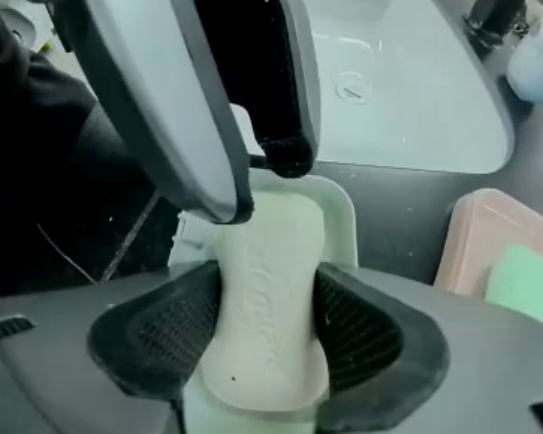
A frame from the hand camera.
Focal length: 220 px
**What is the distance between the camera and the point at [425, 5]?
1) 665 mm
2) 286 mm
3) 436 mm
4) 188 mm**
4

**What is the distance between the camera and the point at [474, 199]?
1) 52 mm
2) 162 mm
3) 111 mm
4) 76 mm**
3

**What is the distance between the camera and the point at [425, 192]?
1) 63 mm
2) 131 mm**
2

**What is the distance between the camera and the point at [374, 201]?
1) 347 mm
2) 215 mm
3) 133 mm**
3

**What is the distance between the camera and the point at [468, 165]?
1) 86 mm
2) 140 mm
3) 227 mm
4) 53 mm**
2

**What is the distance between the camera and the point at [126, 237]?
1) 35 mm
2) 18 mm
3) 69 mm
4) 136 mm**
4

